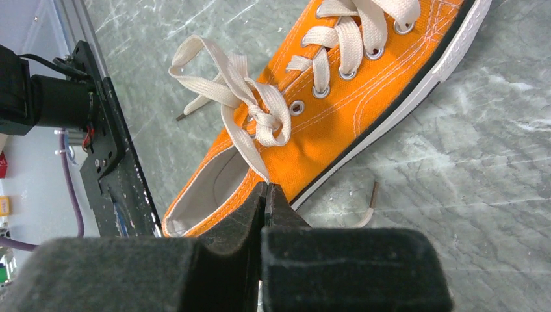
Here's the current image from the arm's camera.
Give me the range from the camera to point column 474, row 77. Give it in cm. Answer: 15.1 centimeters.
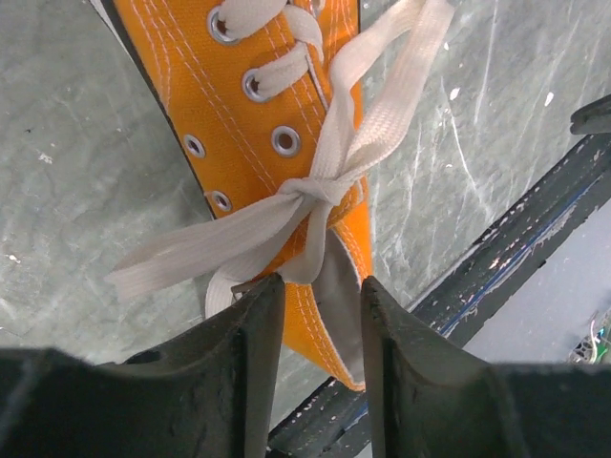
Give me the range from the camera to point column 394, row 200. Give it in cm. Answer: 24.4 centimeters.
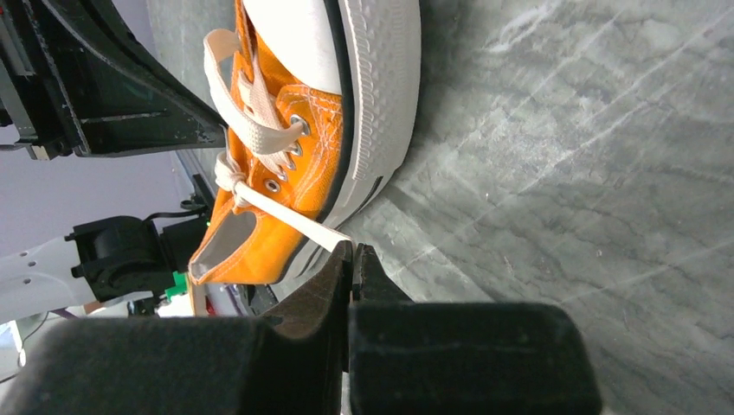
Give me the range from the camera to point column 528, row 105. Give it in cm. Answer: 10.3 centimeters.
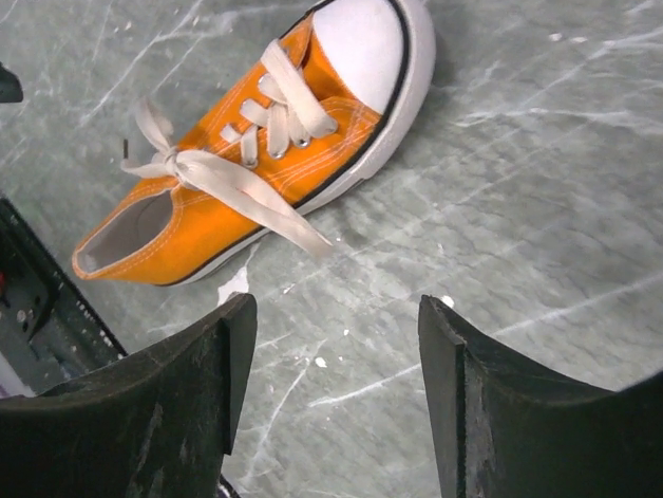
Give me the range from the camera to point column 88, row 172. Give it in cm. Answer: 38.8 centimeters.
